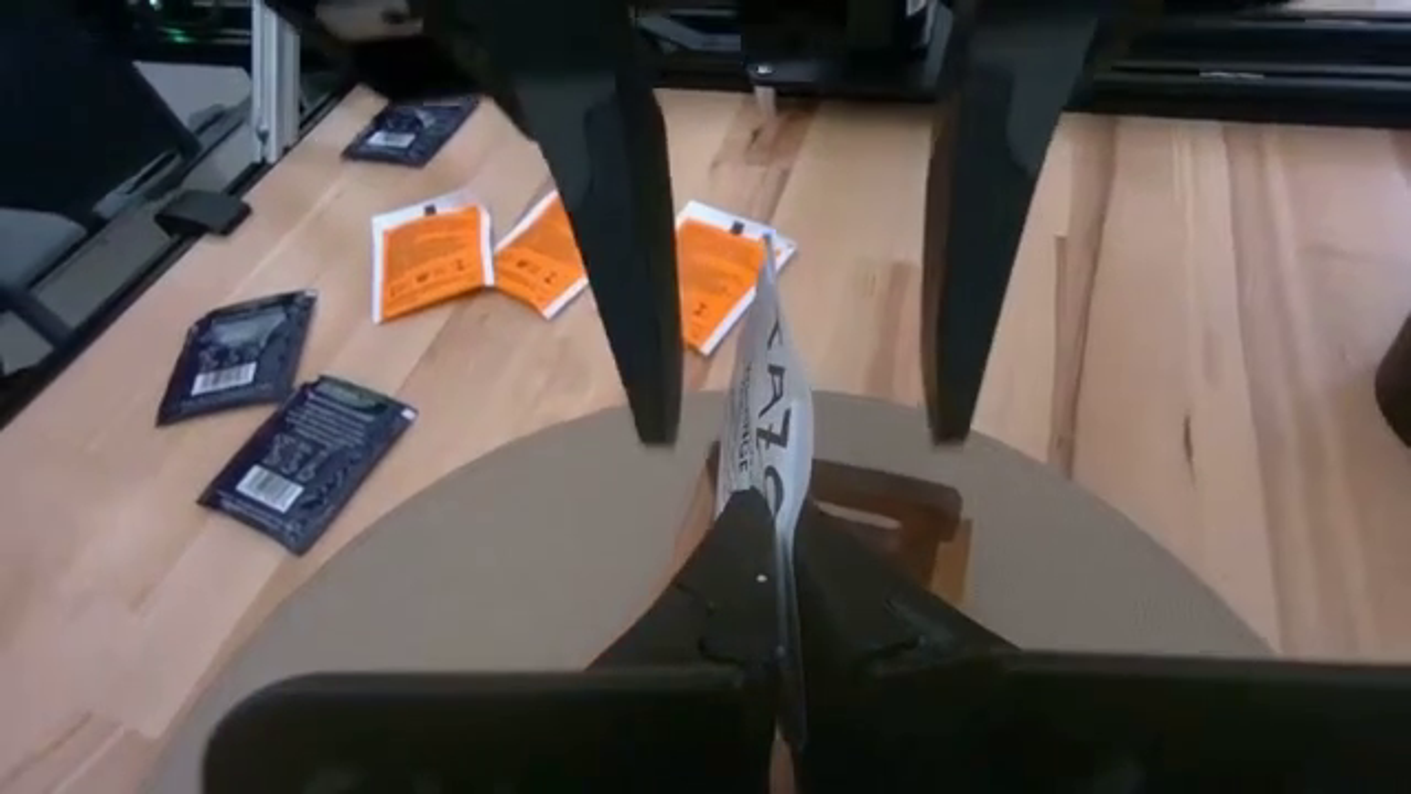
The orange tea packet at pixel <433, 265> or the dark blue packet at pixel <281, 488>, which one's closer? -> the dark blue packet
